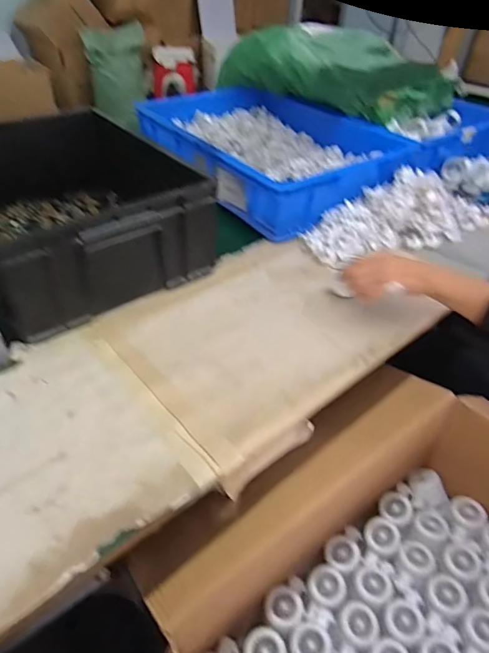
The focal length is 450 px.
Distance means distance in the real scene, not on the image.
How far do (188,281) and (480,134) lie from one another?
0.897 metres

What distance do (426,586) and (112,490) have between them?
53.3 centimetres

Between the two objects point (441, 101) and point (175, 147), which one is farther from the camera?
point (441, 101)

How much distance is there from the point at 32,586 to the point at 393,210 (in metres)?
0.864

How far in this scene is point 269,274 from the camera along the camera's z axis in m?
0.796

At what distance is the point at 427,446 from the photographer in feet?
2.624

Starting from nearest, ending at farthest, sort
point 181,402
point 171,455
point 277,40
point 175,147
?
point 171,455
point 181,402
point 175,147
point 277,40

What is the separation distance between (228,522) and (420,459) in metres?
0.439

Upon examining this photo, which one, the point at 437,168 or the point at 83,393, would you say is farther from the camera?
the point at 437,168

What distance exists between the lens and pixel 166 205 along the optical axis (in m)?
0.664

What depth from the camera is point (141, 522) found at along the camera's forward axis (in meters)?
0.453

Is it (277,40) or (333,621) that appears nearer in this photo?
(333,621)

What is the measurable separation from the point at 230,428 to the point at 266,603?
0.316 meters

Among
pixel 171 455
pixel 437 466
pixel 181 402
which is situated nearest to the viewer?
pixel 171 455

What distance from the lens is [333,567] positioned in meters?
0.706

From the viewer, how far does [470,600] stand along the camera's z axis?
2.286 feet

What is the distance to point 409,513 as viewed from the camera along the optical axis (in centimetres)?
78.0

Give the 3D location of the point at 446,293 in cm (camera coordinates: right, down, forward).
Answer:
(29.8, -4.8, 66.0)

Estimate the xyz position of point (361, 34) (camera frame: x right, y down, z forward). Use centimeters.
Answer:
(33.2, -82.8, 126.6)

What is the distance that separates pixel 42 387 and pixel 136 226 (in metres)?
0.252

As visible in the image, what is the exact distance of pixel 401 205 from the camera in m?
0.926

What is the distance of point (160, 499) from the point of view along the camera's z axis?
1.552 feet

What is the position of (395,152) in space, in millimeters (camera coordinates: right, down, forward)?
(341, -395, 1011)
